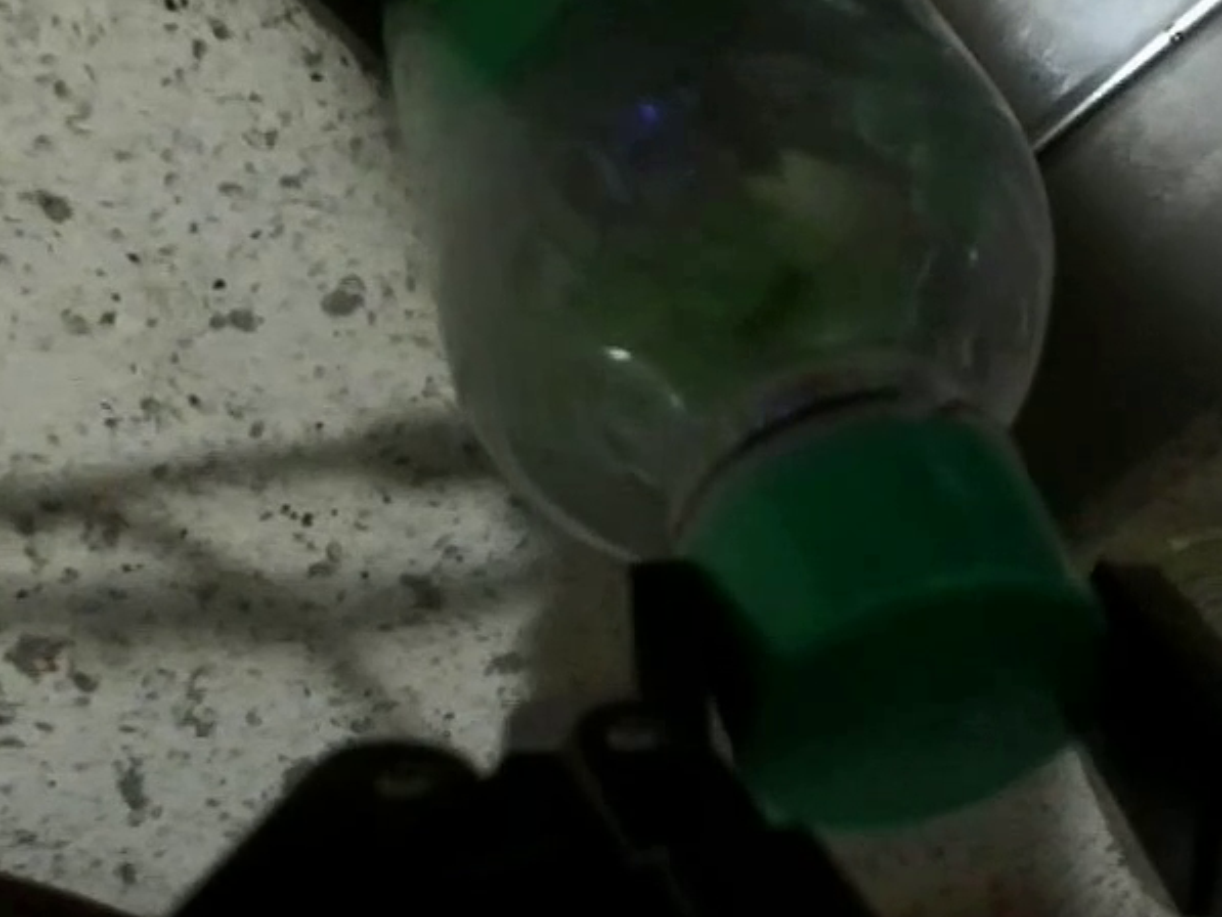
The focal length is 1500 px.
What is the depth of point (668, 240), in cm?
17.7
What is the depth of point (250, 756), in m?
0.36
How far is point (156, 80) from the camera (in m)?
0.27
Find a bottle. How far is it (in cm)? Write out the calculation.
Location: (715, 144)
Opposite edges: (442, 331), (1044, 208)
Size in the image = sqrt((1044 - 442)^2 + (331 - 208)^2) = 614 px
Actual size ≈ 7.9 cm
Distance from the camera = focal length * actual size / size in the image = 1500 * 7.9 / 614 = 19.3 cm
